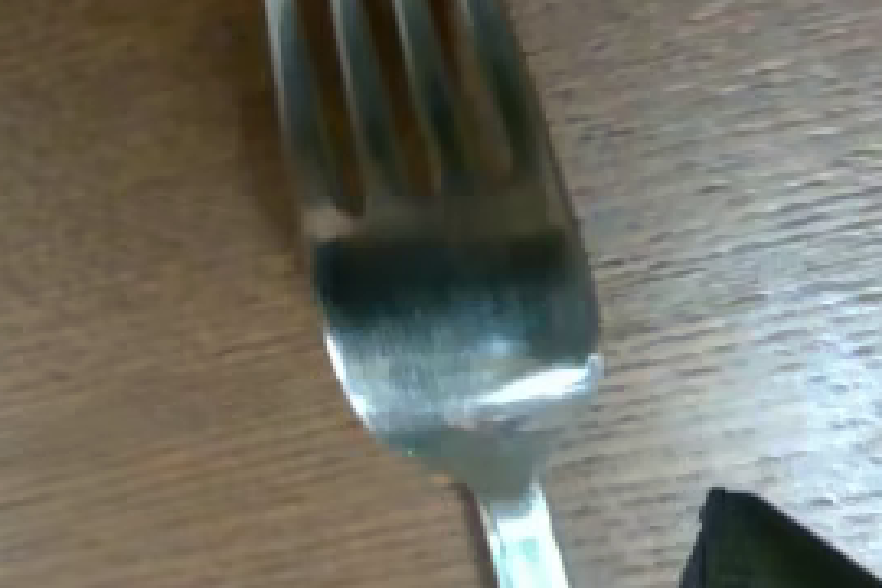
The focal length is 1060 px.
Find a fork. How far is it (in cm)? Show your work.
Pixel: (449, 269)
Opposite edges: (324, 340), (587, 262)
Apparent span = sqrt((587 - 324)**2 + (340 - 262)**2) = 274 px
True span ~ 2.7 cm
Distance = focal length * true span / apparent span = 1060 * 2.7 / 274 = 10.4 cm
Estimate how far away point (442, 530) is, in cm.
13.1
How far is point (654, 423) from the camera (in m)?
0.12
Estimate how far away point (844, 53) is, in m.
0.11
